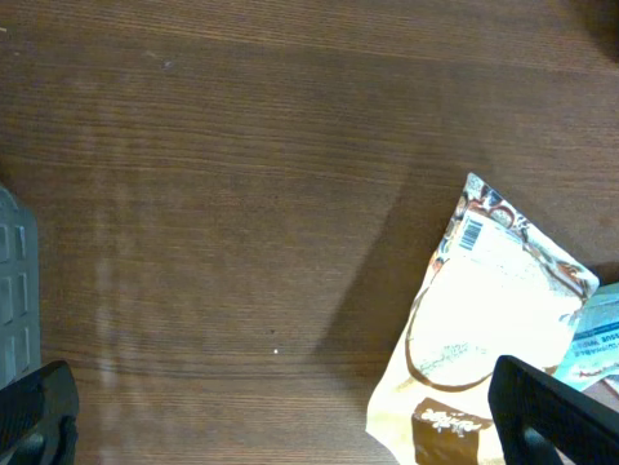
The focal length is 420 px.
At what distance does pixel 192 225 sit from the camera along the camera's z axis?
0.325 meters

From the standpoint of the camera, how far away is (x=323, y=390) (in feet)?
1.119

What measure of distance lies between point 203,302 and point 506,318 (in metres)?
0.234

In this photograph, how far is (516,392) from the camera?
8.8 cm

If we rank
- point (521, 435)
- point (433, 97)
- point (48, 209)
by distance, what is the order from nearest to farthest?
point (521, 435)
point (48, 209)
point (433, 97)

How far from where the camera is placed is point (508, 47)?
358mm

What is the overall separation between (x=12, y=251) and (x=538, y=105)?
42.1 centimetres

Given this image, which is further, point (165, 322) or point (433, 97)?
point (433, 97)

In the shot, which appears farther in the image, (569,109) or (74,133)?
(569,109)

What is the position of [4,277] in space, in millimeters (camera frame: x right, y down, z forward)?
(-195, 28, 255)

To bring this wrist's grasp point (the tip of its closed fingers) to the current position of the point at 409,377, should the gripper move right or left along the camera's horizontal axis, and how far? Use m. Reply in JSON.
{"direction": "right", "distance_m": 0.080}

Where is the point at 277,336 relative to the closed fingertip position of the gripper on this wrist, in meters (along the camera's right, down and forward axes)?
(-0.019, 0.049, 0.240)

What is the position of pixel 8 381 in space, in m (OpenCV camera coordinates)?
(-0.190, 0.094, 0.252)

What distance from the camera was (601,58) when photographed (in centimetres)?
36.9

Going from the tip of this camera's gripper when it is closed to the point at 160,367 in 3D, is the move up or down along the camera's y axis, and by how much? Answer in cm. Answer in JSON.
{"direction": "down", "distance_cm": 7.2}

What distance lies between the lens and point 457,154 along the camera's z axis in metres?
0.353

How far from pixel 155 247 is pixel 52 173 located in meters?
0.097

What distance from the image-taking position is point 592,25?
0.368m

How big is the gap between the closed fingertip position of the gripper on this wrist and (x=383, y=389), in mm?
235

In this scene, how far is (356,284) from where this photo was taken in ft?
1.127

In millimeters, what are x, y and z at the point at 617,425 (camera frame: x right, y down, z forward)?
(49, 31, 69)

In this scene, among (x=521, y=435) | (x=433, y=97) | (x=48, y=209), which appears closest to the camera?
(x=521, y=435)

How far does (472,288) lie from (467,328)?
0.031 meters

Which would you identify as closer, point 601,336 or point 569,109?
point 601,336

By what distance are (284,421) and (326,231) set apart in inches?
6.19

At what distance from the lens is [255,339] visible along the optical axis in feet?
1.093

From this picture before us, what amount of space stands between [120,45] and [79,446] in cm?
31.4
